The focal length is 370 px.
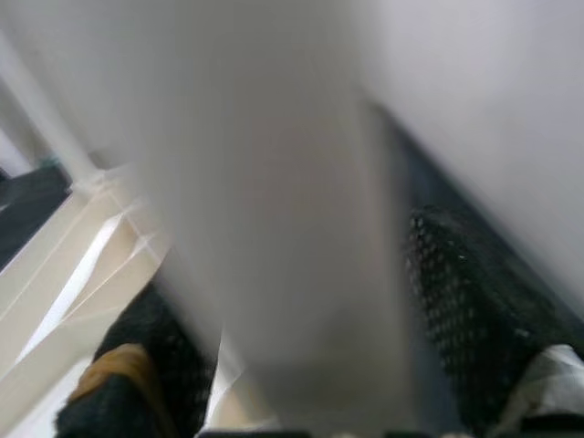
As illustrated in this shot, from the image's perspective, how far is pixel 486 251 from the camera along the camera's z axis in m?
0.071

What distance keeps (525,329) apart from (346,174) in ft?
0.123

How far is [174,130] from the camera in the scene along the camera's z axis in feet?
0.198

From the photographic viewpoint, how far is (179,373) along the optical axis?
66 mm

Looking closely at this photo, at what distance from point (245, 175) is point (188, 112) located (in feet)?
0.044

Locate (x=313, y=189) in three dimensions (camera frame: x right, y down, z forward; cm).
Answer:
(0.4, -0.5, 6.6)

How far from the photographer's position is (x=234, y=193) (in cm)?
6.5

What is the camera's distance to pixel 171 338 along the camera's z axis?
0.065 meters

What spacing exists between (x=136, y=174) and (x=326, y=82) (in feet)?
0.115

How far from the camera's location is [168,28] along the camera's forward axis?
54mm

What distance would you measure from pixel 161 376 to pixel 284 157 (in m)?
0.043

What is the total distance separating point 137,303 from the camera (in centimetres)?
7.0

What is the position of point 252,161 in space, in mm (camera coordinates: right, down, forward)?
(-7, -9, 62)

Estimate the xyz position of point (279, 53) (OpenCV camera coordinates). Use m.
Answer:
(-0.002, -0.024, 0.056)

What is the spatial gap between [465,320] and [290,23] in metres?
0.058

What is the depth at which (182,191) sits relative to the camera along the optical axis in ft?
0.214

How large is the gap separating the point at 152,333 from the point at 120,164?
2.9 centimetres

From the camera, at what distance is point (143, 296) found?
7.1cm
